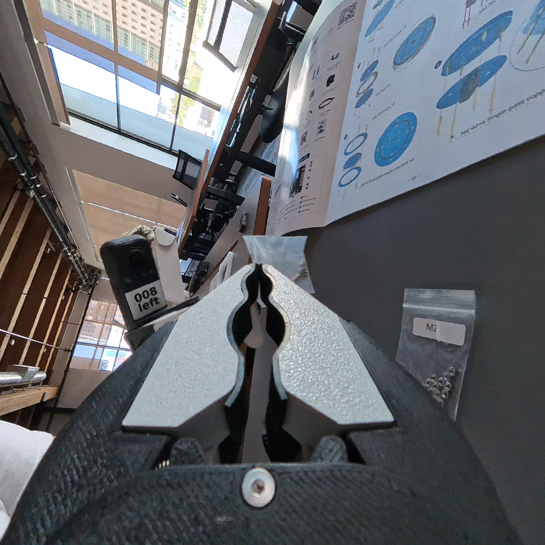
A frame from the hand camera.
what depth is the spot at pixel (186, 141) at
[m] Number only. -> 4.78
Depth of the spot at pixel (216, 194) from the viewer, in m? Number only. -> 2.64
How do the spot at pixel (437, 283) and the spot at pixel (110, 83) compare, which is closer to the camera? -> spot at pixel (437, 283)
From this vantage point, how far off is the spot at pixel (279, 376), in m? Number only. -> 0.07
dist the spot at pixel (539, 492) to the spot at pixel (111, 157), in m? Number only. -> 5.67
